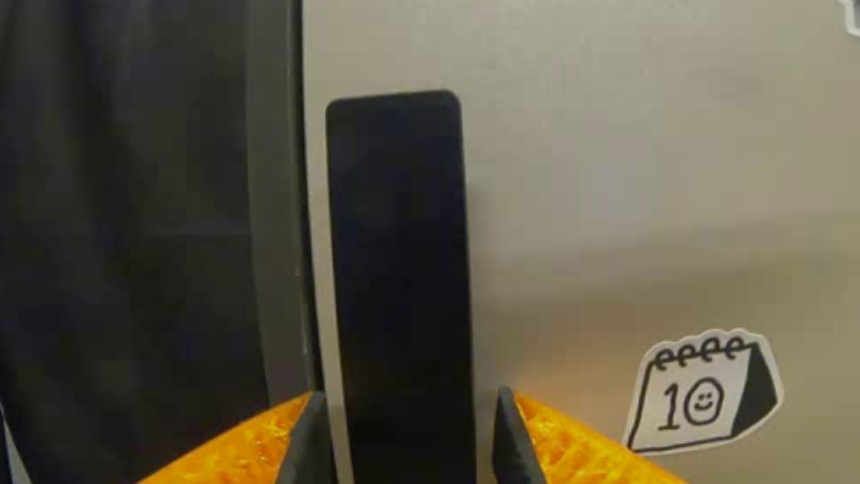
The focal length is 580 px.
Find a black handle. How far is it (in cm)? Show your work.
Position in the image: (396, 333)
Edge pixels: (338, 341), (472, 334)
Size in the image = √((472 - 338)² + (341 - 334)²) = 134 px
Actual size ≈ 3.8 cm
Distance = focal length × actual size / size in the image = 580 × 3.8 / 134 = 16.4 cm
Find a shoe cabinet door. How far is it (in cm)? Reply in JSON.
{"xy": [693, 132], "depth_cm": 14.7}
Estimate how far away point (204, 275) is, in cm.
69.4
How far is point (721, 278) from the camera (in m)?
0.142
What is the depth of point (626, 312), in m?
0.147
